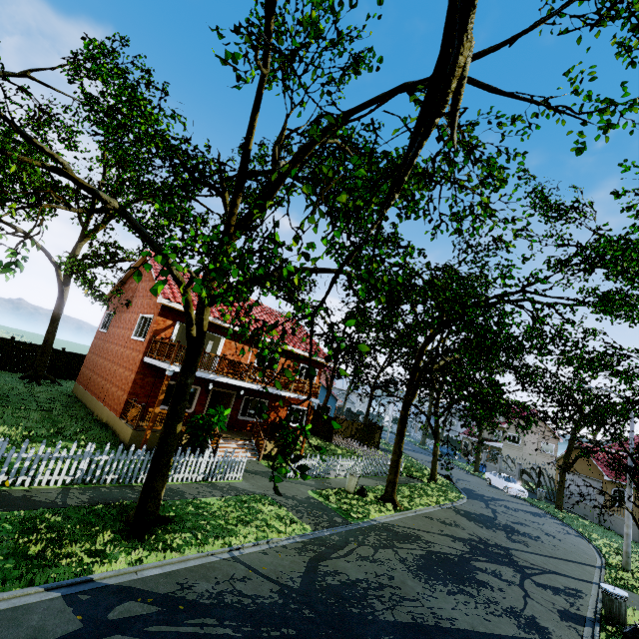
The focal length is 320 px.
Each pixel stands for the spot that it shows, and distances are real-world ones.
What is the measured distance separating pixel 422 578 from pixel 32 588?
954 centimetres

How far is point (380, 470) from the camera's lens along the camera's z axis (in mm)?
23141

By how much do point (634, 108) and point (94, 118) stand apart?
2107 centimetres

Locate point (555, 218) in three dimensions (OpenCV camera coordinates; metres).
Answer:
(11.66, -5.00, 15.77)

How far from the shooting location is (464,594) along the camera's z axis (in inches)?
366

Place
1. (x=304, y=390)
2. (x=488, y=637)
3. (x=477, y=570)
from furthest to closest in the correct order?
(x=304, y=390) → (x=477, y=570) → (x=488, y=637)

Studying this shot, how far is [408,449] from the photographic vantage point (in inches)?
1736

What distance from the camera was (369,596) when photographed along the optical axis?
798 cm

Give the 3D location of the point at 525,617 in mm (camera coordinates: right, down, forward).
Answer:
(5762, 8330, 8930)

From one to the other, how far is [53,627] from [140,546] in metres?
2.47

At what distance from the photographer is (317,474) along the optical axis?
1708cm

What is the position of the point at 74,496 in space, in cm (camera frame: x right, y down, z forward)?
(-673, 487, 877)

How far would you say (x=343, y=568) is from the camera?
8.98 m

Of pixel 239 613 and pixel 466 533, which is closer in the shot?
pixel 239 613

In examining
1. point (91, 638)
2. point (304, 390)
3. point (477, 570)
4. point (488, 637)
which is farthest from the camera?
point (304, 390)

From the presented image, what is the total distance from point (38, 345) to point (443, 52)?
3096 cm

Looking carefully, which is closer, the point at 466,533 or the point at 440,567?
the point at 440,567

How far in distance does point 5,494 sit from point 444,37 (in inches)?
487

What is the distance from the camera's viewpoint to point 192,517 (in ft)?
30.9

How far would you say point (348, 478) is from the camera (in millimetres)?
16031

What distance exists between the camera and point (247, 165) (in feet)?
28.7

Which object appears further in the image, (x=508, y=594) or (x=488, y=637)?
(x=508, y=594)

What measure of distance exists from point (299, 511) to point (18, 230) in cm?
2185
